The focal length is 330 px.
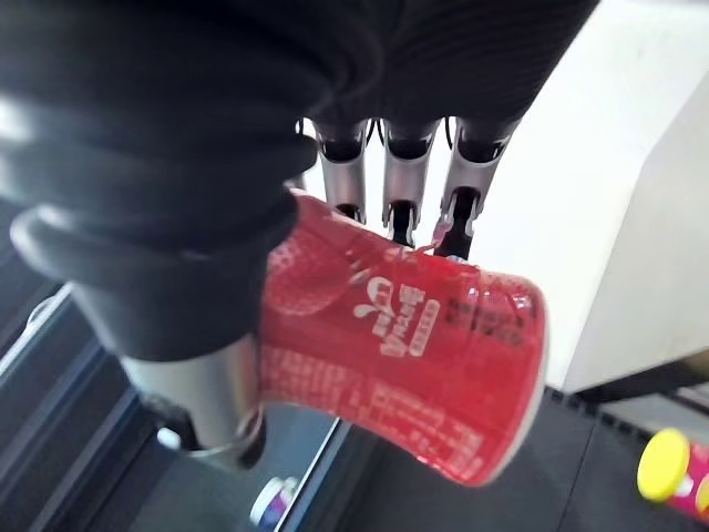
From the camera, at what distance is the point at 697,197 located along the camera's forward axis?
1.333 feet

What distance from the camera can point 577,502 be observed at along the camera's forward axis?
1.553 feet

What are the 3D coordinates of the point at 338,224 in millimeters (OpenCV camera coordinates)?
(-2, -16, 98)

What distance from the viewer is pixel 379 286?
0.295 feet

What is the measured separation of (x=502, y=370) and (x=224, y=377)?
0.228ft

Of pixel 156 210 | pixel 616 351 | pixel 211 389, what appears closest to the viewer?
pixel 156 210

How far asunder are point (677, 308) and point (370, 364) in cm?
45.1

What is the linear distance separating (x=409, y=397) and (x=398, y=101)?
7.4cm

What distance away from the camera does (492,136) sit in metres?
0.106

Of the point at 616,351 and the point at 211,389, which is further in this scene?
the point at 616,351

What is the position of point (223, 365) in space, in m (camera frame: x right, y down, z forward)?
(-0.025, 0.018, 0.070)

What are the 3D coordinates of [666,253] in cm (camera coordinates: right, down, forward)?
(41.3, -3.4, 42.6)

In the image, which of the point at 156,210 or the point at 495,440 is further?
the point at 495,440

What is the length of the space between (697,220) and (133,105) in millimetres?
565

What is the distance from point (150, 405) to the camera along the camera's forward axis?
0.073 m

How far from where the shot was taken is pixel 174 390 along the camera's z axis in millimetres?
70

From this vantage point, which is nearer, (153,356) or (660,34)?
(153,356)

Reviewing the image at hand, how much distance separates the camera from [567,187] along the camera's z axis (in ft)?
2.114

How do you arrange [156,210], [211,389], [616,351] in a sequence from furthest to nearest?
[616,351], [211,389], [156,210]

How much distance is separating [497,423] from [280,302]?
0.064 m

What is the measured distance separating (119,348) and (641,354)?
1.722 feet

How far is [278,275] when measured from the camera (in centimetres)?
8.7

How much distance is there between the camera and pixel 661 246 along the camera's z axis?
1.458 feet
